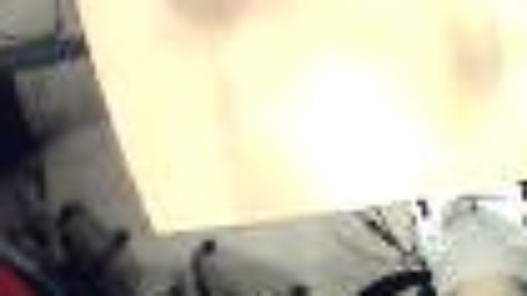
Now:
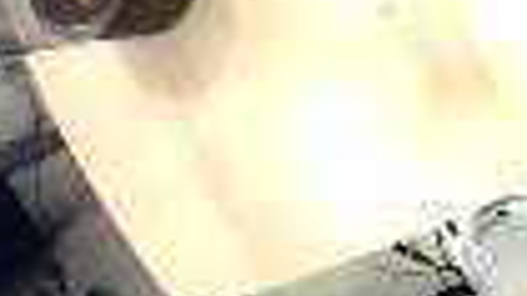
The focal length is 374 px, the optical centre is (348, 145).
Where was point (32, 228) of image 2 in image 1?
[24, 130]
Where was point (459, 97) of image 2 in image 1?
[461, 88]
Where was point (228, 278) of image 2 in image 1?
[215, 205]
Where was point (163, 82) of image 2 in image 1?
[195, 10]
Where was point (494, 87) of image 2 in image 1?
[495, 87]
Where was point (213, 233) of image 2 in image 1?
[205, 161]
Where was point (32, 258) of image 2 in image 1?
[18, 159]
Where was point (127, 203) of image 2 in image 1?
[131, 115]
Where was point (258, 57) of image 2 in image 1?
[287, 7]
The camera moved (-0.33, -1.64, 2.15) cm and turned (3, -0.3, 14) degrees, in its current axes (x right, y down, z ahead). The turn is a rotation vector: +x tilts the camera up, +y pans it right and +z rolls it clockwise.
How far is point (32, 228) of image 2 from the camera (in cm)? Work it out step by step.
Same point in image 1: (24, 130)
Lens distortion: too large to triangulate
Estimated depth ≈ 143.4 cm
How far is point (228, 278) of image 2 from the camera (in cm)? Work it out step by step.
Same point in image 1: (215, 205)
Lens distortion: too large to triangulate
Estimated depth ≈ 38.3 cm
